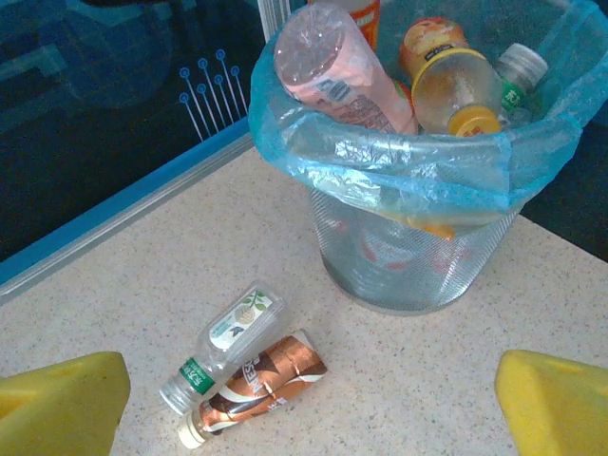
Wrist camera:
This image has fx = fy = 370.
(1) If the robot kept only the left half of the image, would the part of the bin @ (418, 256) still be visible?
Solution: No.
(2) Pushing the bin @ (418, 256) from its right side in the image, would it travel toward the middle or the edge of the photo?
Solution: The middle.
